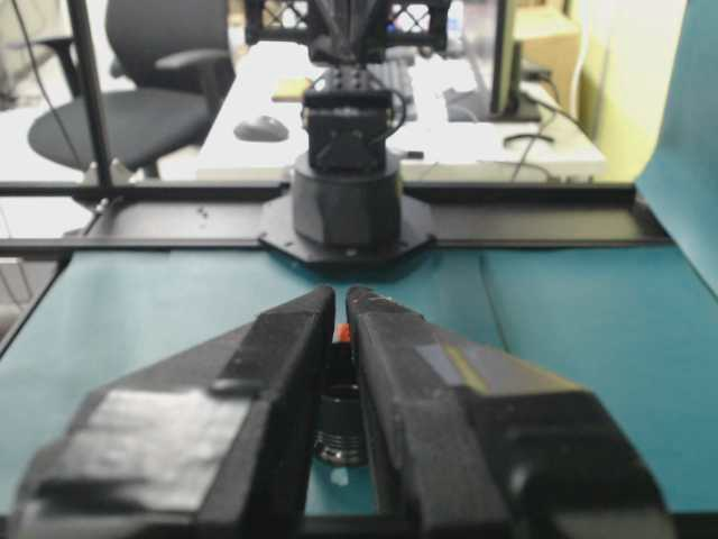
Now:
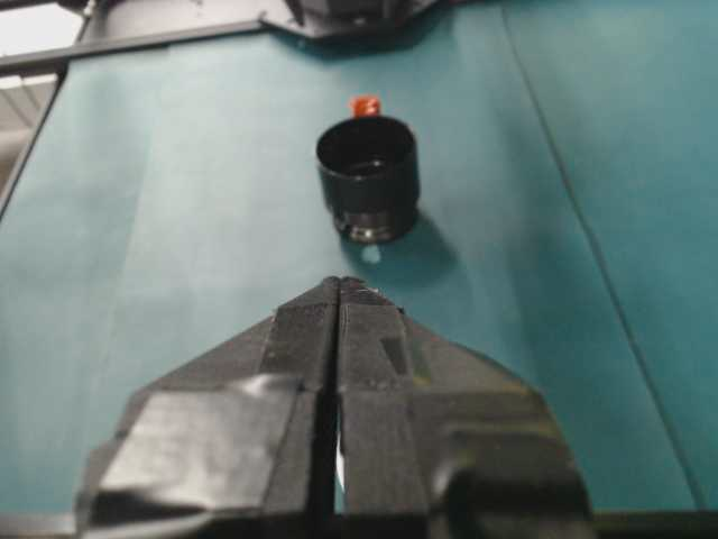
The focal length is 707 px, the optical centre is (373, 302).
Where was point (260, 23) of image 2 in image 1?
[259, 241]
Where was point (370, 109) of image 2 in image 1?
hidden
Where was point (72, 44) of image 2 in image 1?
[79, 236]
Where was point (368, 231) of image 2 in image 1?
[339, 453]
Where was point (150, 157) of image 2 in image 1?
[136, 352]
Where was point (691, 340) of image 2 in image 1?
out of view
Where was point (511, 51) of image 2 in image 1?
[487, 296]
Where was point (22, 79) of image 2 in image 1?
[24, 262]
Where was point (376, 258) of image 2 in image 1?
[343, 481]
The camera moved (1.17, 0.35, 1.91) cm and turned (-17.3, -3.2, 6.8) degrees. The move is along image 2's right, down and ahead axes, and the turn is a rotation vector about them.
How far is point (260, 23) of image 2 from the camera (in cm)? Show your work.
Match in image 1: (259, 241)
Lens distortion: small
Corrected for the turn = (259, 241) rotated by (17.3, 3.2, -6.8) degrees = (273, 28)
Parallax in x = 273 - 260 = 13 px
Pixels from centre = 273 - 373 = -100 px
Depth = (focal length * move right - pixels from centre * move ahead) / parallax = (707 * 1.17 - (-100) * 1.91) / 13 = (827.19 - (-191)) / 13 = 1018.19 / 13 = 78.3 cm
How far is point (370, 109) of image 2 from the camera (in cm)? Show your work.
Match in image 1: hidden, so can't triangulate
Depth by eye: about 57.0 cm
